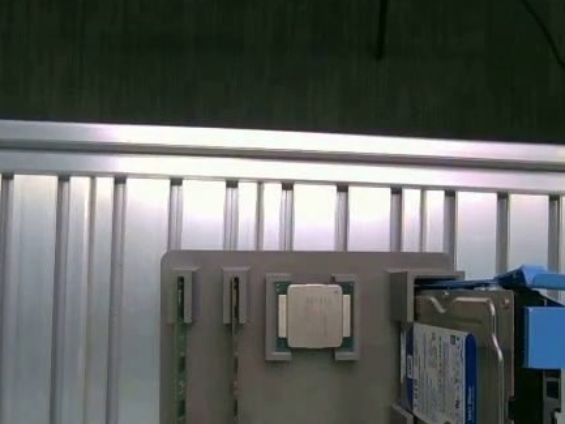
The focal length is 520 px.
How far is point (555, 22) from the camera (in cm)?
129.0
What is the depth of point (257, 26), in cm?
123.7
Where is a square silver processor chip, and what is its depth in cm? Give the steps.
Position in the image: (315, 305)
Edges: (315, 285), (315, 347)
Apparent span = 347 − 285 = 62 px
True span ≈ 4.2 cm
Distance = focal length × true span ÷ apparent span = 520 × 4.2 ÷ 62 = 35.2 cm
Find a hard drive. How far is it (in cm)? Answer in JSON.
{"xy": [483, 410], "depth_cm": 23.8}
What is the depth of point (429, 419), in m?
0.302
